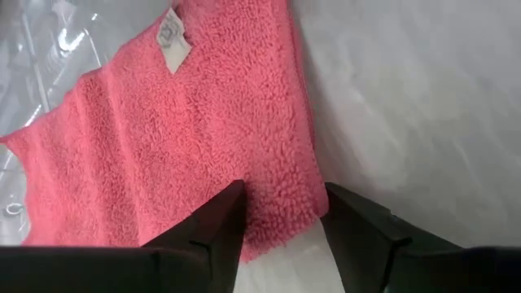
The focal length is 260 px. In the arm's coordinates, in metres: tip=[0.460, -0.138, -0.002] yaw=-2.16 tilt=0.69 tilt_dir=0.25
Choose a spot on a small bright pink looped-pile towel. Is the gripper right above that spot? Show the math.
Small bright pink looped-pile towel: at (155, 134)
Where the gripper would land: (287, 195)
Offset right in the picture: about -0.078 m
Offset up in the picture: about 0.030 m
Picture right, in the arm's axes = (cos(yaw), sin(yaw)) = (cos(-2.16), sin(-2.16)) = (-0.556, -0.831)
Picture up, in the arm's axes = (-sin(yaw), cos(yaw)) = (0.831, -0.556)
Move = offset right * picture right + offset up * picture up = -0.078 * (-0.556, -0.831) + 0.030 * (0.831, -0.556) = (0.068, 0.048) m
New position = tip + move = (0.460, -0.138) + (0.068, 0.048) = (0.528, -0.090) m
Distance to move = sqrt(0.068^2 + 0.048^2) = 0.083 m
Lined up (within 0.02 m)? 0.083 >= 0.02, so no
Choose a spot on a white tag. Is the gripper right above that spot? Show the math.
White tag: at (176, 48)
Where the gripper would land: (287, 195)
Offset right in the picture: about -0.059 m
Offset up in the picture: about 0.074 m
Picture right, in the arm's axes = (cos(yaw), sin(yaw)) = (cos(-2.16), sin(-2.16)) = (-0.556, -0.831)
Picture up, in the arm's axes = (-sin(yaw), cos(yaw)) = (0.831, -0.556)
Move = offset right * picture right + offset up * picture up = -0.059 * (-0.556, -0.831) + 0.074 * (0.831, -0.556) = (0.094, 0.008) m
New position = tip + move = (0.460, -0.138) + (0.094, 0.008) = (0.554, -0.130) m
Distance to move = sqrt(0.094^2 + 0.008^2) = 0.094 m
Lined up (within 0.02 m)? 0.094 >= 0.02, so no
